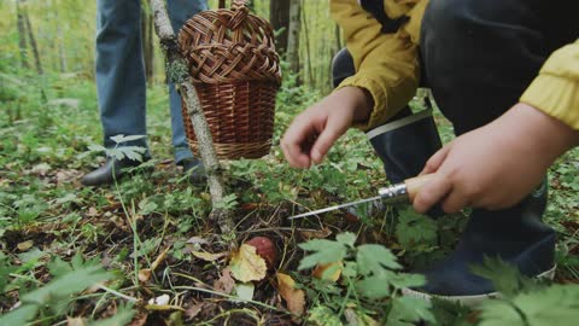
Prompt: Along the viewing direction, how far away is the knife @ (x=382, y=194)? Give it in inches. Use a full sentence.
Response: The depth of the knife @ (x=382, y=194) is 22.5 in.

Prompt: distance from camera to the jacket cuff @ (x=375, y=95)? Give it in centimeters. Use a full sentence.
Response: From the lens, the jacket cuff @ (x=375, y=95) is about 74.6 cm away.

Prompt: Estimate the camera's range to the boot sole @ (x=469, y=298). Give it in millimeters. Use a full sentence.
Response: The boot sole @ (x=469, y=298) sits 641 mm from the camera.

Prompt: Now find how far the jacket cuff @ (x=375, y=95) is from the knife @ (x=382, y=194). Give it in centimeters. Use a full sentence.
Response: A straight line from the knife @ (x=382, y=194) to the jacket cuff @ (x=375, y=95) would be 21.1 cm long.

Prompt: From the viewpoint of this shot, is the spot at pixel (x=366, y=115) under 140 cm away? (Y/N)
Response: Y

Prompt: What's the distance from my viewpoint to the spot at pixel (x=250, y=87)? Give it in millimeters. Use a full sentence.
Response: In this image, the depth of the spot at pixel (x=250, y=87) is roughly 882 mm.

